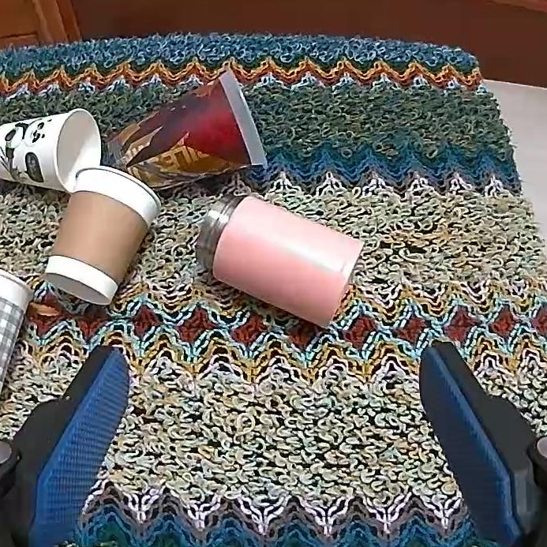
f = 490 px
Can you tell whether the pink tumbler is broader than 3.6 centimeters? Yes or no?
yes

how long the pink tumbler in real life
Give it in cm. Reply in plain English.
It's 10.6 centimeters long.

